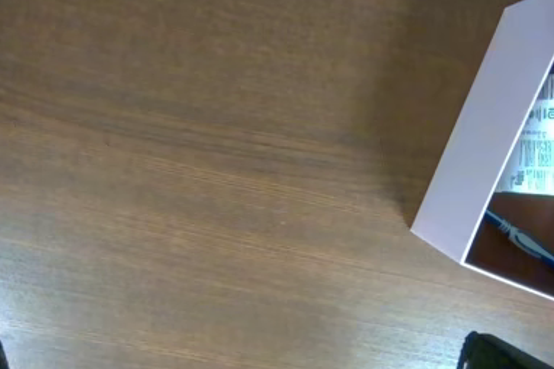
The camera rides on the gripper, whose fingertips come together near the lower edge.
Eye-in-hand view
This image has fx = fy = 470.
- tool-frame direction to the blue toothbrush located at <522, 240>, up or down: down
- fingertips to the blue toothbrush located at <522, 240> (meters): 0.377
